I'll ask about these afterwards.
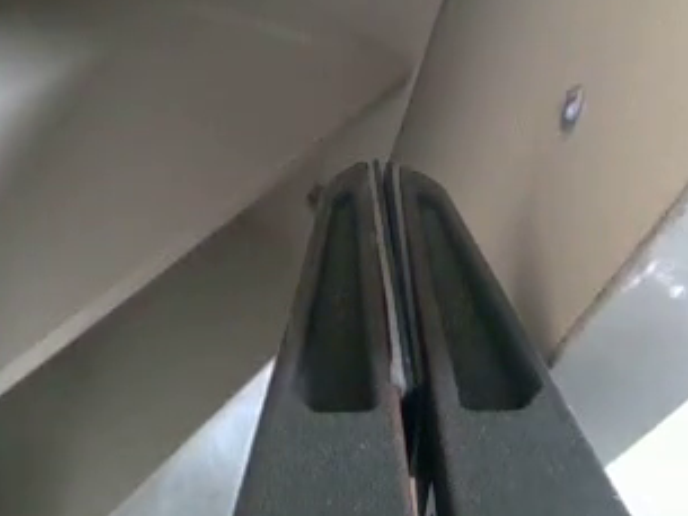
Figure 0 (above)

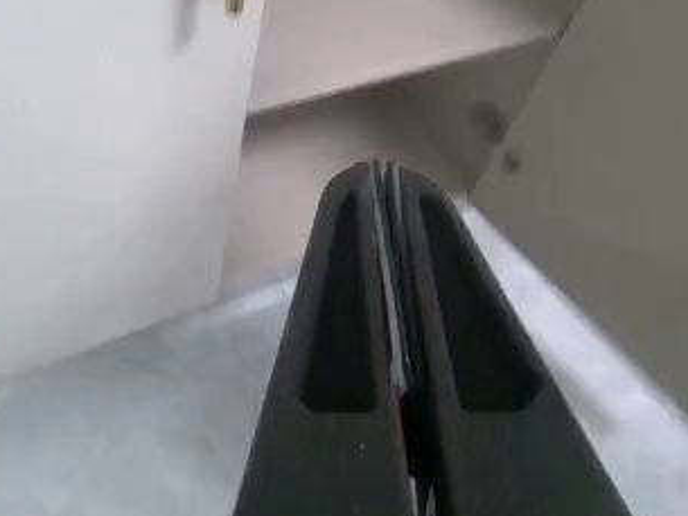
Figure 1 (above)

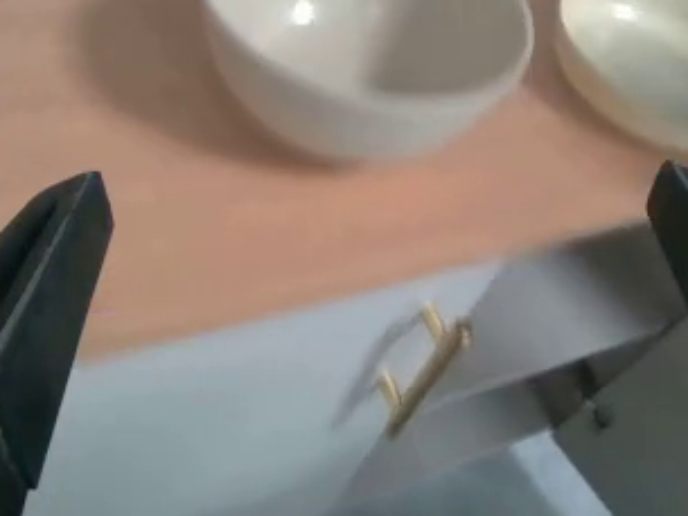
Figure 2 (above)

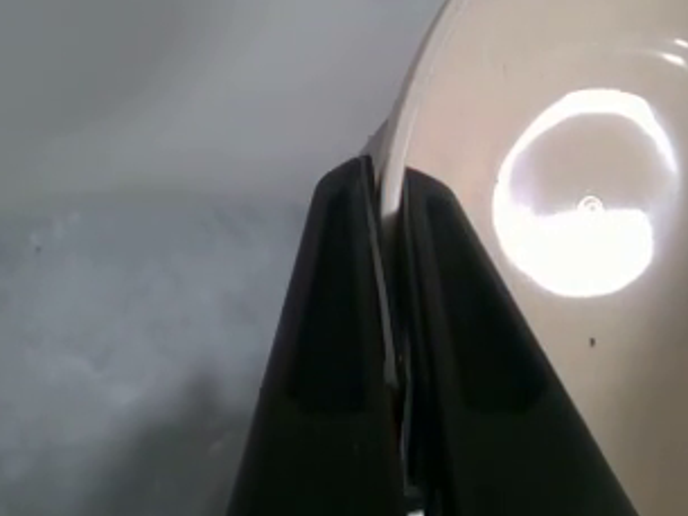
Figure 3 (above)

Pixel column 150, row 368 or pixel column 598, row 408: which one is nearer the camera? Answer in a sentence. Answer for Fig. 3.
Pixel column 598, row 408 is closest.
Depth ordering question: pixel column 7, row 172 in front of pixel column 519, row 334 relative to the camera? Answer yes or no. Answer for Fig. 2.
Yes
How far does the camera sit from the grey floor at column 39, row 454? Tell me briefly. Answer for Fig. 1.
Looks like 769 millimetres.
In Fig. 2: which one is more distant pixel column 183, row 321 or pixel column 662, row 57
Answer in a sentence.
Pixel column 662, row 57 is farther.
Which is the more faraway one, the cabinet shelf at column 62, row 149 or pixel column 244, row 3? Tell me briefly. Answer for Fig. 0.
Pixel column 244, row 3, I'd say.
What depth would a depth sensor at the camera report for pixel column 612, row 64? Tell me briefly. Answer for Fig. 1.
Looks like 705 millimetres.
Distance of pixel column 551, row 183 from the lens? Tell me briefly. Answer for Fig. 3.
Close to 166 millimetres.
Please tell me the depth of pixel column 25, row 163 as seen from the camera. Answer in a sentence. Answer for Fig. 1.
The depth is 469 millimetres.
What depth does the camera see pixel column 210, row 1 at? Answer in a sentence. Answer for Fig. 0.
It's roughly 500 millimetres from the lens.
